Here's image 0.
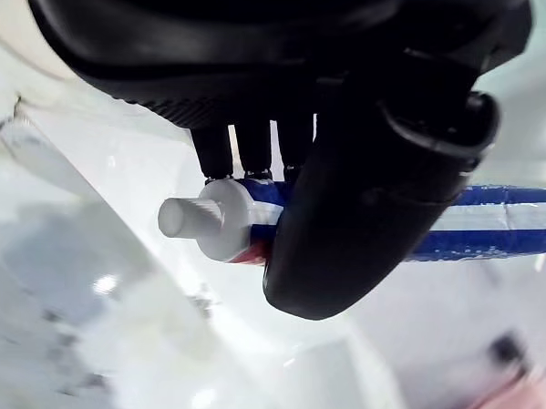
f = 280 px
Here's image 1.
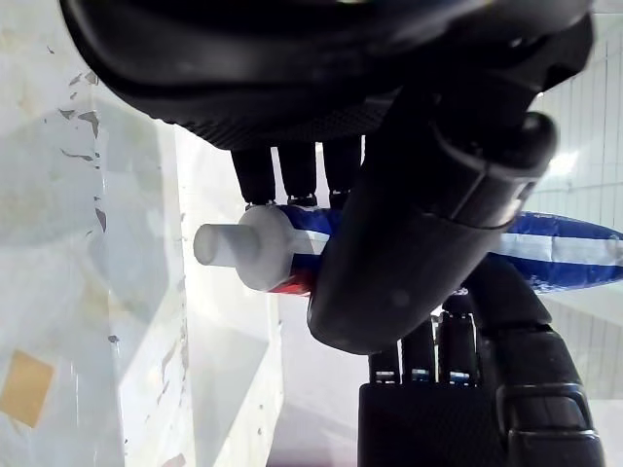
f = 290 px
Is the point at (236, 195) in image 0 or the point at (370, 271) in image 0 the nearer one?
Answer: the point at (370, 271) in image 0
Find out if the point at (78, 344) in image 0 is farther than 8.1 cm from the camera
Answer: yes
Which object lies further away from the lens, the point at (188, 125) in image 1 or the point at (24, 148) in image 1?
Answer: the point at (24, 148) in image 1
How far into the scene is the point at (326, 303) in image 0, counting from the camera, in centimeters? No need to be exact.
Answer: 8 cm
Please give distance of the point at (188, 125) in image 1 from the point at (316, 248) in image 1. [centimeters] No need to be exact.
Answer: 5 cm
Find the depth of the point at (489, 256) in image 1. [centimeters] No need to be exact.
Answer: 10 cm
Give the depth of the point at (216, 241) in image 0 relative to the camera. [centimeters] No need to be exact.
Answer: 10 cm
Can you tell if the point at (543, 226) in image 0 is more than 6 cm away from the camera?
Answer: yes
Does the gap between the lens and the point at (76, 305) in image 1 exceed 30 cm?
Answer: no
